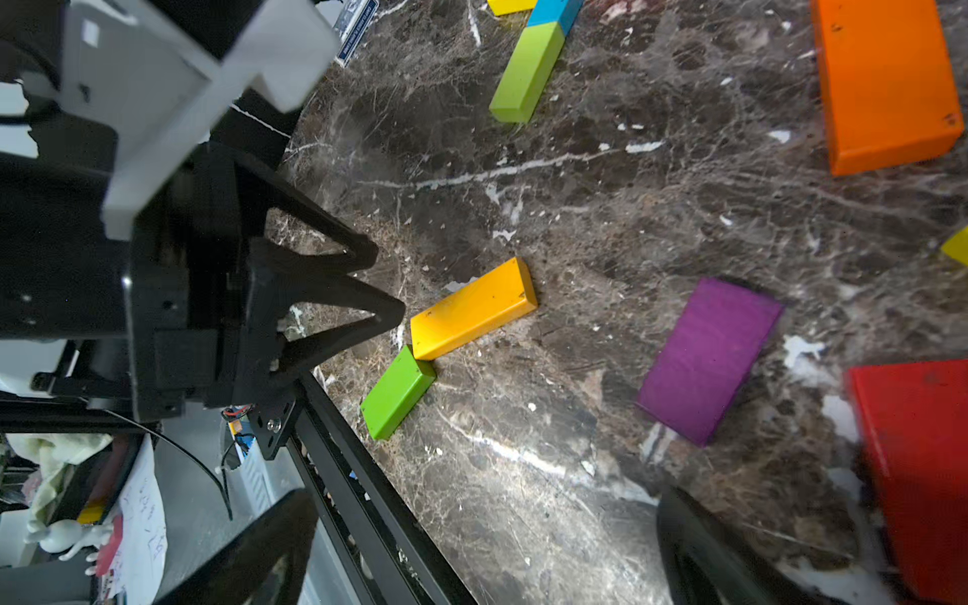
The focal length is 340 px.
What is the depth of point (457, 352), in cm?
23.0
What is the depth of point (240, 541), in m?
0.07
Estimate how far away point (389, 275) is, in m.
0.29
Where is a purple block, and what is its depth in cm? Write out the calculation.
Pixel: (701, 368)
Opposite edges: (668, 426), (744, 289)
Apparent size = √((744 - 668)² + (426 - 289)²) = 157 px
Actual size ≈ 5.8 cm
Depth = focal length × actual size / apparent size = 340 × 5.8 / 157 = 12.6 cm
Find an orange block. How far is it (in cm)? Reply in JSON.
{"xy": [865, 86], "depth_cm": 12.6}
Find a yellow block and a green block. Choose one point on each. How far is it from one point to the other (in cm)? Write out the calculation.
Yellow block: at (492, 301), depth ≈ 20.3 cm
Green block: at (542, 39), depth ≈ 23.3 cm
Difference in the image plane ≈ 17.3 cm
Depth difference = 23.3 - 20.3 = 3.0 cm
Total distance = √(difference in the image plane² + depth difference²) = √(17.3² + 3.0²) = 17.6 cm
